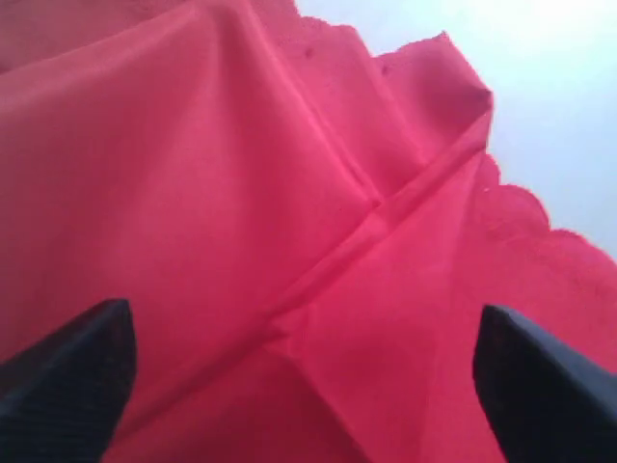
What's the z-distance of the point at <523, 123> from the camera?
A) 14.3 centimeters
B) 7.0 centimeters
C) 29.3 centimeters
C)

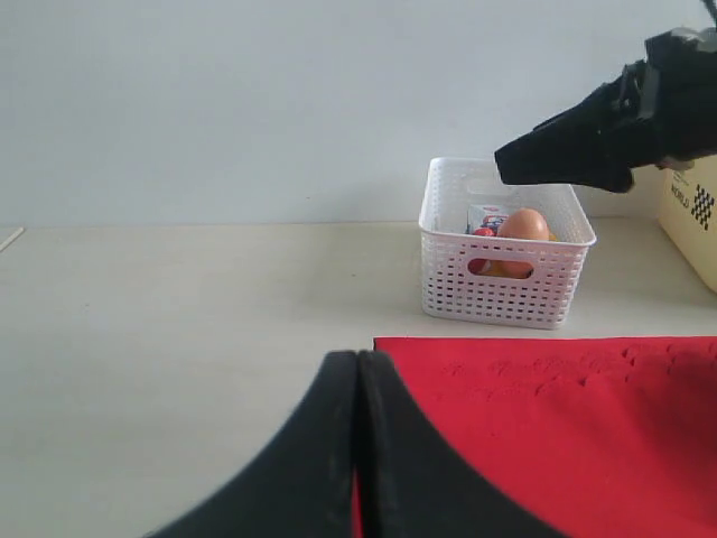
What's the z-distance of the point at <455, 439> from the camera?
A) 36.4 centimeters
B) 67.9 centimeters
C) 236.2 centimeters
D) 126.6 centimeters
A)

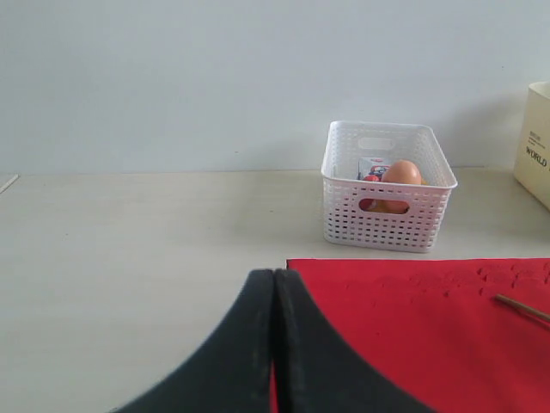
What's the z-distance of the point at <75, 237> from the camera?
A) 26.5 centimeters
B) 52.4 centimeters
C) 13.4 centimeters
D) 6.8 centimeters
B)

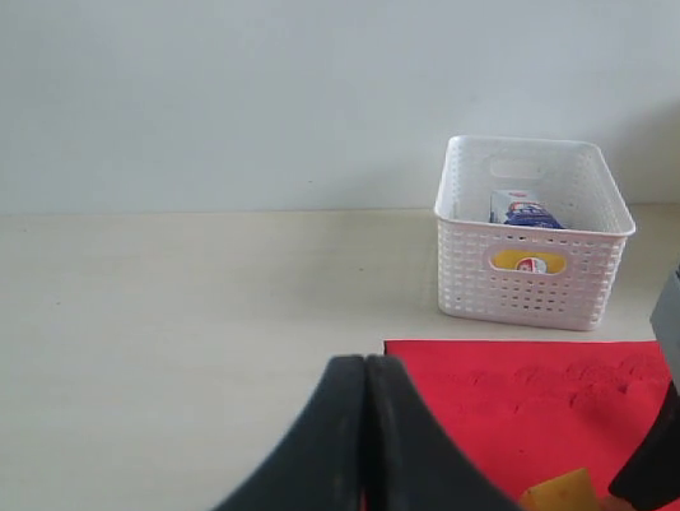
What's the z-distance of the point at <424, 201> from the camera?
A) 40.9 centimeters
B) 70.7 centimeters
B)

